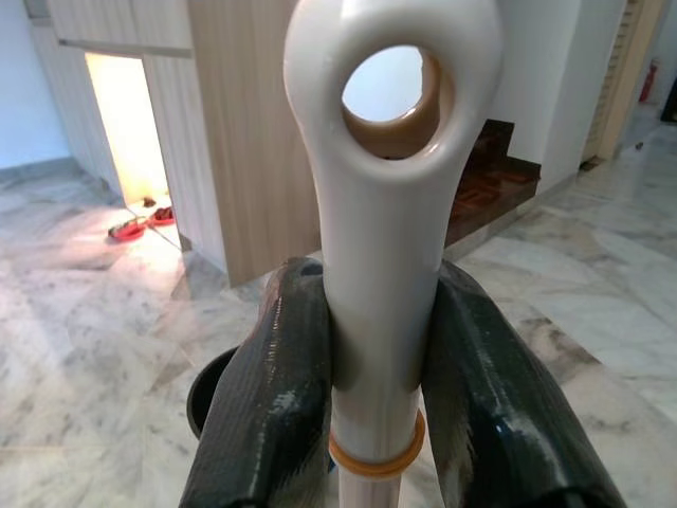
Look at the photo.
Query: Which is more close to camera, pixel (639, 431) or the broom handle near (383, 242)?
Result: the broom handle near (383, 242)
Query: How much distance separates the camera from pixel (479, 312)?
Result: 7 centimetres
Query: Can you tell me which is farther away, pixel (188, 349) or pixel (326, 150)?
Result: pixel (188, 349)
